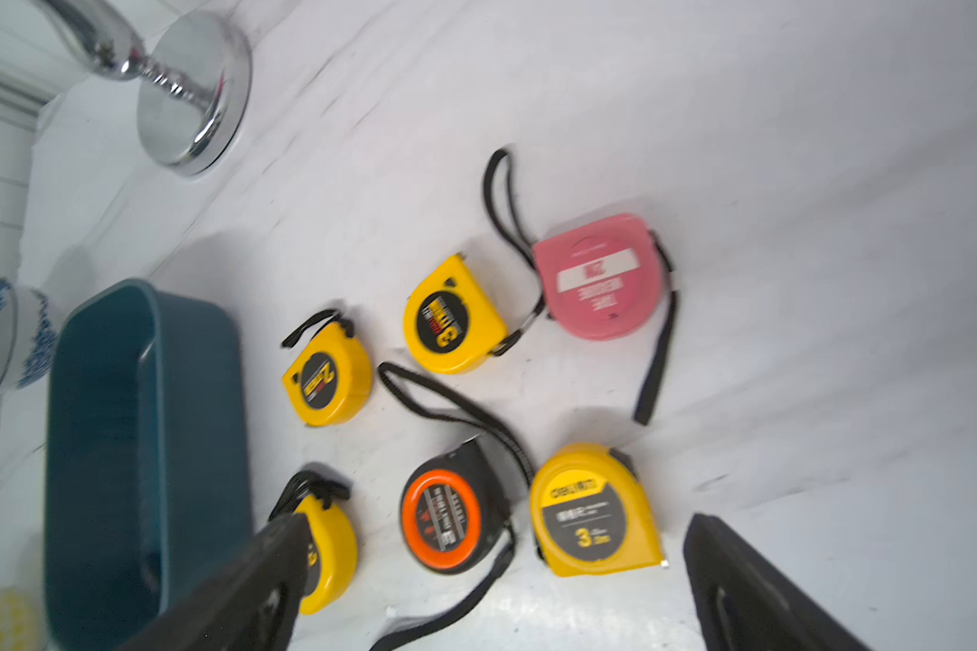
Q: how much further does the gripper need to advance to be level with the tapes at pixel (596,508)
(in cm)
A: Estimated 6.5 centimeters.
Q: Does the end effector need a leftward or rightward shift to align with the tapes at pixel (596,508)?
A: For the tapes at pixel (596,508), it's right.
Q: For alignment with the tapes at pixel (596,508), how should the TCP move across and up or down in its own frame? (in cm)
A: Shift 4.5 centimeters to the right and 7.1 centimeters down.
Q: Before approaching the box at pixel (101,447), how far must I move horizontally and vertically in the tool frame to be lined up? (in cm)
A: The alignment correction needed for the box at pixel (101,447) in the end effector's frame is 34.9 centimeters to the left and 16.5 centimeters down.
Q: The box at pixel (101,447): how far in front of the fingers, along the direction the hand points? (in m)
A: 0.194 meters from the fingertips.
